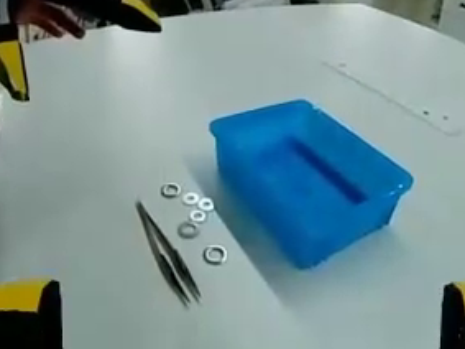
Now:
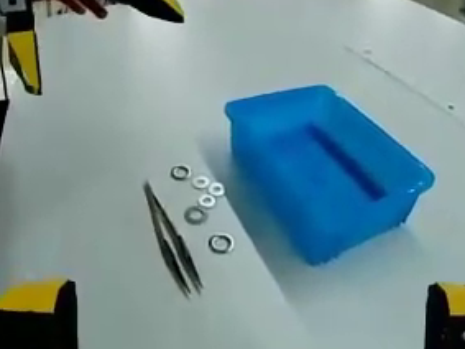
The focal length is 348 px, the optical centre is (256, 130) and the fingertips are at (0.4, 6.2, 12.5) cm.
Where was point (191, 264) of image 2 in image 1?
[188, 276]
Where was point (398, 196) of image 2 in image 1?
[379, 200]
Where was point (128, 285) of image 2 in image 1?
[127, 299]
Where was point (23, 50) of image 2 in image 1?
[10, 58]
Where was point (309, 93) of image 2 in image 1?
[289, 107]
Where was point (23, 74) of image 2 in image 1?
[11, 82]
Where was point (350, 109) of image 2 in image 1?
[329, 121]
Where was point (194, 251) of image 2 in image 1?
[190, 263]
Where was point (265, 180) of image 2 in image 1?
[252, 192]
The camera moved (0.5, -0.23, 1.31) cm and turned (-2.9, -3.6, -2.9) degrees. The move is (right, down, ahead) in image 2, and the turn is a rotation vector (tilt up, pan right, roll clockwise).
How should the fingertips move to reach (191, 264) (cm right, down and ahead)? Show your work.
In image 1: (188, 276)
Lens distortion: too large to triangulate
Depth ≈ 24.1 cm
Right of the camera ≈ -4.8 cm
Down from the camera ≈ 9.9 cm
Offset = (right, down, depth) − fingertips = (-4.8, 9.9, 24.1) − (0.4, 6.2, 12.5) = (-5.2, 3.7, 11.6) cm
Between the fingers? no
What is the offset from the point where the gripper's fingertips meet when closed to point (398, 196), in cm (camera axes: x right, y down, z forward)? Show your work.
In image 1: (379, 200)
Lens distortion: too large to triangulate
Depth ≈ 23.6 cm
Right of the camera ≈ 10.4 cm
Down from the camera ≈ 4.8 cm
Offset = (right, down, depth) − fingertips = (10.4, 4.8, 23.6) − (0.4, 6.2, 12.5) = (10.0, -1.4, 11.1) cm
Between the fingers? no
